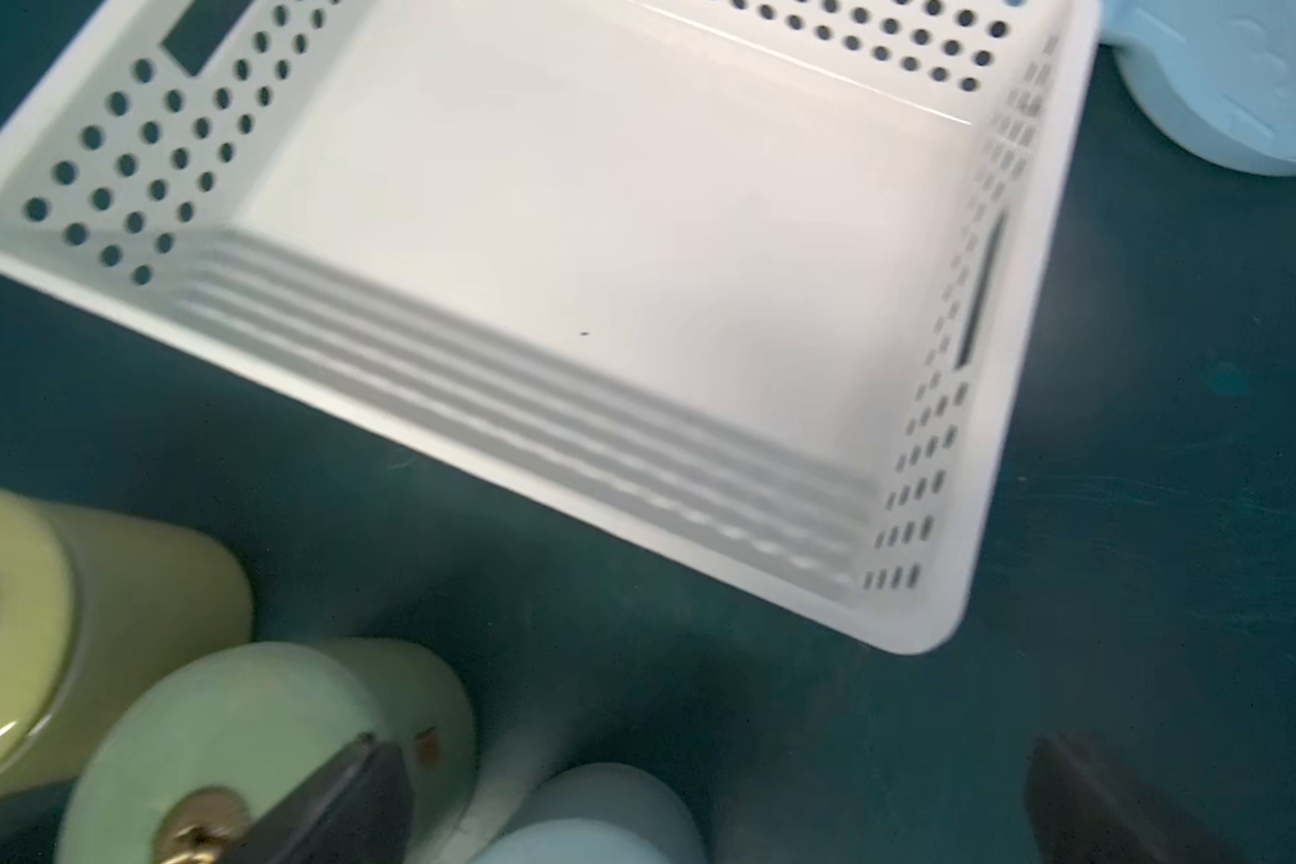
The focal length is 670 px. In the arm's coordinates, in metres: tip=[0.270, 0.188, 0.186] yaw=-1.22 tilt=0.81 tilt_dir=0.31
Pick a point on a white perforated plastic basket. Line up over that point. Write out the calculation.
White perforated plastic basket: pixel (597, 171)
Where the gripper would land: (689, 717)
Offset right in the picture ≈ -0.048 m
Offset up in the picture ≈ 0.229 m
Picture right, in the arm's axes = (cos(yaw), sin(yaw)) = (cos(-1.22), sin(-1.22)) = (0.344, -0.939)
Picture up, in the arm's axes = (-sin(yaw), cos(yaw)) = (0.939, 0.344)
Move = offset right * picture right + offset up * picture up = -0.048 * (0.344, -0.939) + 0.229 * (0.939, 0.344) = (0.199, 0.124) m
Goal = tip + move = (0.270, 0.188) + (0.199, 0.124) = (0.469, 0.312) m
Distance to move = sqrt(0.199^2 + 0.124^2) = 0.234 m
Lined up to begin with (within 0.02 m)? 0.234 >= 0.02, so no
